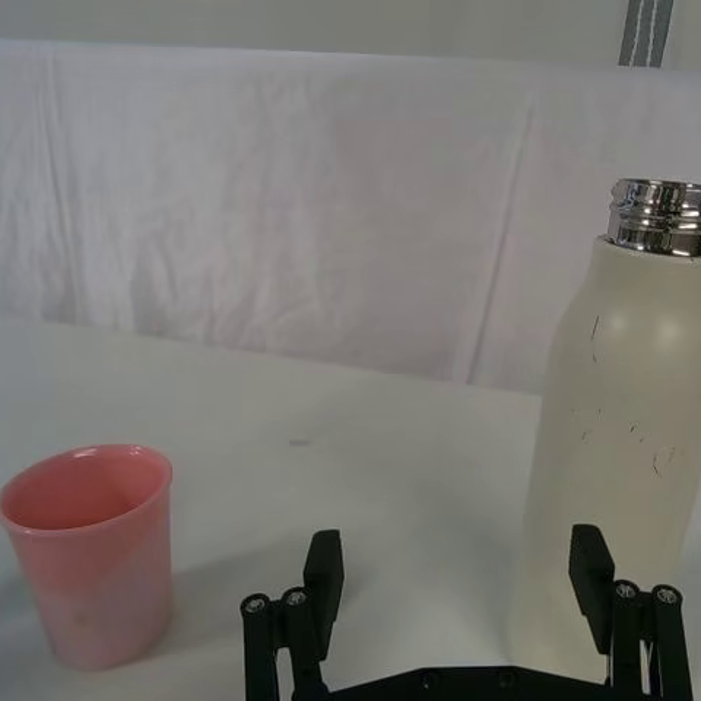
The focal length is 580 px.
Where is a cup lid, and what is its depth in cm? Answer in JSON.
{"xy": [91, 548], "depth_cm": 23.1}
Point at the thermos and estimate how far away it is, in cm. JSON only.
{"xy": [627, 440], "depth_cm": 20.4}
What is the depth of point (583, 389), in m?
0.21
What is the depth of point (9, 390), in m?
0.51
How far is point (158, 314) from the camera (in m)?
0.72
